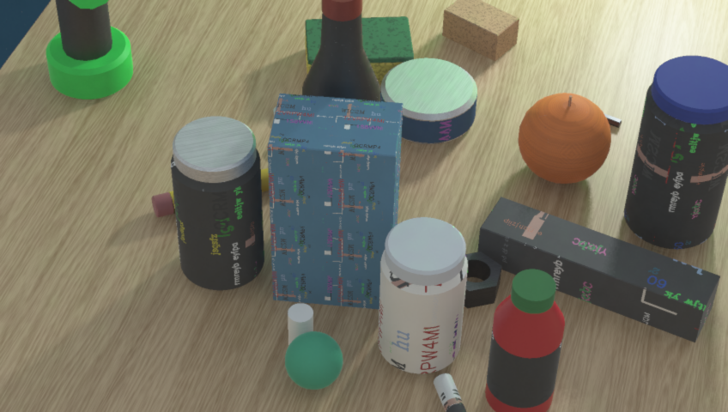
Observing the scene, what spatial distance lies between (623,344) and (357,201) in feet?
0.781

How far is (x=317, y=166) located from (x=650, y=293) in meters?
0.277

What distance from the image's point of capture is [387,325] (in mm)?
1090

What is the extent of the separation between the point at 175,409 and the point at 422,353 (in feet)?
0.608

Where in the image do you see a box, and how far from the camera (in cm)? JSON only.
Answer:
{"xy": [332, 196], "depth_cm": 108.2}

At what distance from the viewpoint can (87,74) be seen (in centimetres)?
131.4

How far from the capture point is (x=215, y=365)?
111.9 centimetres

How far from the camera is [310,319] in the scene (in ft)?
3.611

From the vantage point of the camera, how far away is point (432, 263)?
1043 mm

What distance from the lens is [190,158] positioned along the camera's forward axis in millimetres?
1088

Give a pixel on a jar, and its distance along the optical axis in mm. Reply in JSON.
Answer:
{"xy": [421, 295], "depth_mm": 1049}

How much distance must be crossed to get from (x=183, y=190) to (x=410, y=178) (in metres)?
0.242

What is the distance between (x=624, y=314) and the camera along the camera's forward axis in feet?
3.803

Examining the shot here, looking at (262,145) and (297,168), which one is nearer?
(297,168)

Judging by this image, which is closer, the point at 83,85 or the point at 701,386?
the point at 701,386

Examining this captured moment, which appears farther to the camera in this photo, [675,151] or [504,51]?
[504,51]

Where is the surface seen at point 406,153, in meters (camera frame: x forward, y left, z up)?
(1.294, -0.037, 0.046)

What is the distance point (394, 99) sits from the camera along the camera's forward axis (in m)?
1.291

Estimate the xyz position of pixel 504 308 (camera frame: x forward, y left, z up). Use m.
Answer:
(1.038, -0.098, -0.071)
